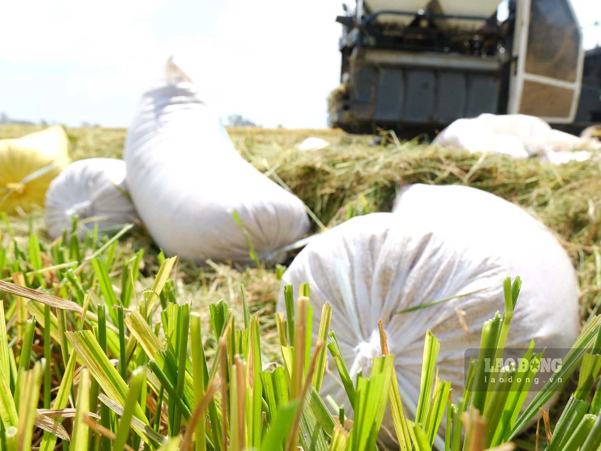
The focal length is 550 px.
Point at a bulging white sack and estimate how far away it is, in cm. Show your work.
Pixel: (435, 272)
Edges: (281, 295), (573, 270)
Size in pixels = √((573 − 281)² + (295 − 270)²) = 293 px
Actual size ≈ 51.0 cm
Distance = focal length × actual size / size in pixels = 550 × 51.0 / 293 = 95.7 cm
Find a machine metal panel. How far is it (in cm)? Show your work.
Pixel: (432, 60)
Edges: (365, 56), (500, 64)
Size in pixels = √((500 − 365)² + (64 − 56)²) = 135 px
Actual size ≈ 118.4 cm
Distance = focal length × actual size / size in pixels = 550 × 118.4 / 135 = 482.4 cm
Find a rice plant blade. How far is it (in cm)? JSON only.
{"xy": [558, 374], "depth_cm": 52.3}
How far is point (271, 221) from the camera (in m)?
1.738
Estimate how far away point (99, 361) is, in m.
0.524
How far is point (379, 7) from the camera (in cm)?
476.5
